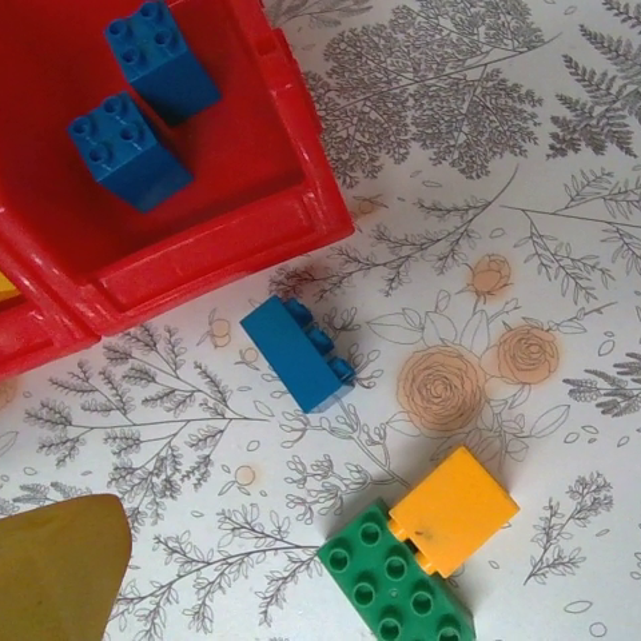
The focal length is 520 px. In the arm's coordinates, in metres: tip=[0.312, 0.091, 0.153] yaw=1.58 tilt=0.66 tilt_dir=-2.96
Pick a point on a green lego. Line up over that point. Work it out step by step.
Green lego: at (406, 604)
Going straight down, the gripper lands at: (423, 470)
Offset right in the image ~ -0.009 m
Offset up in the image ~ -0.052 m
Image right, in the arm's axes = (cos(yaw), sin(yaw)) = (cos(1.58), sin(1.58)) = (-0.009, 1.000)
Image up, in the arm's axes = (-sin(yaw), cos(yaw)) = (-1.000, -0.009)
Move = offset right * image right + offset up * image up = -0.009 * (-0.009, 1.000) + (-0.052) * (-1.000, -0.009) = (0.052, -0.009) m
Goal = tip + move = (0.312, 0.091) + (0.052, -0.009) = (0.364, 0.082) m
Distance to move = sqrt(0.052**2 + (-0.009)**2) = 0.053 m
Lined up before the move (within 0.02 m)? 0.053 >= 0.02, so no
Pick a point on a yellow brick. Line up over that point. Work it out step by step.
Yellow brick: at (460, 506)
Going straight down, the gripper lands at: (423, 470)
Offset right in the image ~ 0.013 m
Offset up in the image ~ -0.013 m
Image right, in the arm's axes = (cos(yaw), sin(yaw)) = (cos(1.58), sin(1.58)) = (-0.009, 1.000)
Image up, in the arm's axes = (-sin(yaw), cos(yaw)) = (-1.000, -0.009)
Move = offset right * image right + offset up * image up = 0.013 * (-0.009, 1.000) + (-0.013) * (-1.000, -0.009) = (0.013, 0.013) m
Goal = tip + move = (0.312, 0.091) + (0.013, 0.013) = (0.325, 0.104) m
Distance to move = sqrt(0.013**2 + 0.013**2) = 0.018 m
Lined up before the move (within 0.02 m)? 0.018 < 0.02, so yes
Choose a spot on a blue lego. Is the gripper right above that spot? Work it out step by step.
Blue lego: at (159, 66)
Going straight down, the gripper lands at: (423, 470)
Offset right in the image ~ -0.109 m
Offset up in the image ~ 0.174 m
Image right, in the arm's axes = (cos(yaw), sin(yaw)) = (cos(1.58), sin(1.58)) = (-0.009, 1.000)
Image up, in the arm's axes = (-sin(yaw), cos(yaw)) = (-1.000, -0.009)
Move = offset right * image right + offset up * image up = -0.109 * (-0.009, 1.000) + 0.174 * (-1.000, -0.009) = (-0.173, -0.111) m
Goal = tip + move = (0.312, 0.091) + (-0.173, -0.111) = (0.139, -0.020) m
Distance to move = sqrt((-0.173)**2 + (-0.111)**2) = 0.206 m
Lined up (within 0.02 m)? 0.206 >= 0.02, so no
